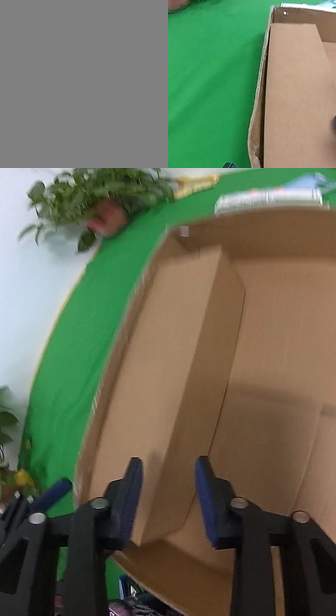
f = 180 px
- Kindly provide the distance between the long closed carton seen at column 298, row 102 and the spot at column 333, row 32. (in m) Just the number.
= 0.244
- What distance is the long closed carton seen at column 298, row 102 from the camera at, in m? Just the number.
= 0.161
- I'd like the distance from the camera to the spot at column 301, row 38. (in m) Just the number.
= 0.242
